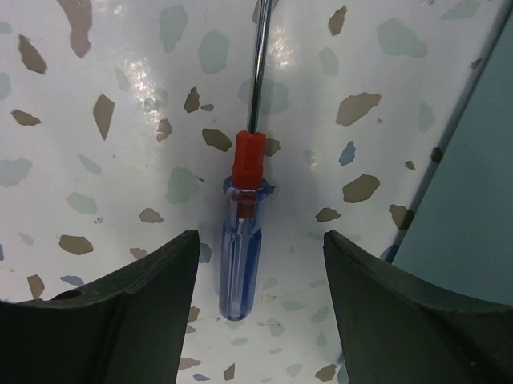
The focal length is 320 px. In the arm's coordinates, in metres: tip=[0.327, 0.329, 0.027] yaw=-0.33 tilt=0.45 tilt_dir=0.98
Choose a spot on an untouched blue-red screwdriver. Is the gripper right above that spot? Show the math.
Untouched blue-red screwdriver: pixel (240, 254)
Spot straight below the gripper: (259, 234)
Offset right in the image ≈ -0.009 m
Offset up in the image ≈ -0.007 m
Image right, in the arm's axes = (cos(yaw), sin(yaw)) = (cos(-0.33), sin(-0.33)) = (0.946, -0.324)
Image up, in the arm's axes = (-sin(yaw), cos(yaw)) = (0.324, 0.946)
Move = offset right × image right + offset up × image up = -0.009 × (0.946, -0.324) + (-0.007) × (0.324, 0.946) = (-0.011, -0.004) m
Goal = tip + move = (0.327, 0.329) + (-0.011, -0.004) = (0.316, 0.325) m
Distance to move = √((-0.011)² + (-0.004)²) = 0.012 m
Lined up (within 0.02 m)? 0.012 < 0.02, so yes
